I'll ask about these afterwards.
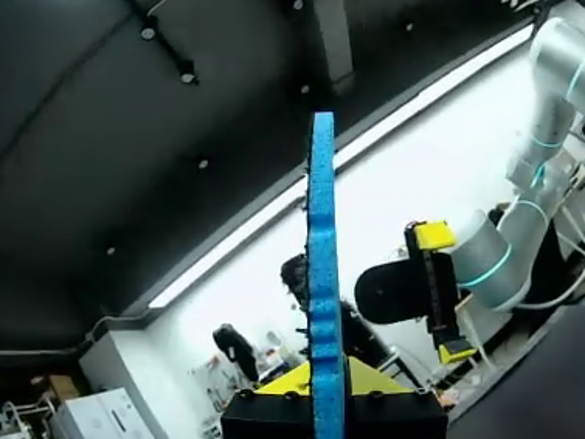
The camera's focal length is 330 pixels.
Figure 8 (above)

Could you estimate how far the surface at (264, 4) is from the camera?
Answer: 2.14 meters.
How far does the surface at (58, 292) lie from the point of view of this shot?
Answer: 2.99 meters.
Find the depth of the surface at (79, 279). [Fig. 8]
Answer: 3.33 meters.
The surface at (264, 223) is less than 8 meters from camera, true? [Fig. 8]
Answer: Yes.
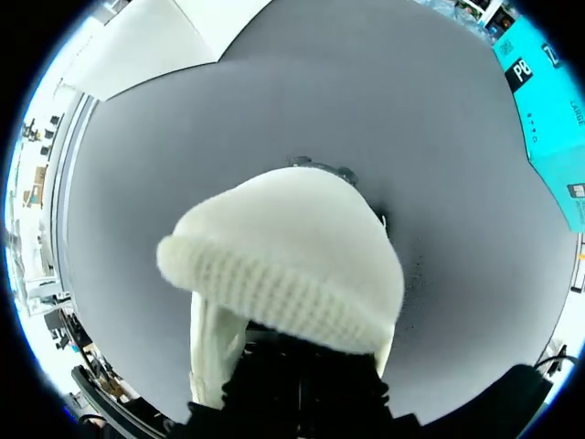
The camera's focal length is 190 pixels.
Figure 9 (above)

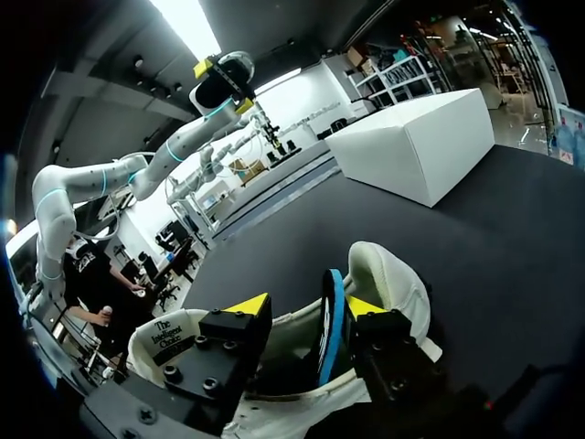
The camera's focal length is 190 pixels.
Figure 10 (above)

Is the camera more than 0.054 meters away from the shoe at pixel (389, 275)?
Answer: Yes.
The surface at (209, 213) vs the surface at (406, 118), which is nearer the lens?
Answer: The surface at (406, 118).
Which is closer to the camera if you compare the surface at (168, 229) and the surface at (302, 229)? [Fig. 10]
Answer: The surface at (302, 229).
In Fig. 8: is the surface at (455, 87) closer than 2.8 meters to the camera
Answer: No.
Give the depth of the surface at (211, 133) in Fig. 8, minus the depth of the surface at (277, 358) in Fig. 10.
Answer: 2.93 meters.
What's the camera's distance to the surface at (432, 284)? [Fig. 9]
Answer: 0.13 meters.
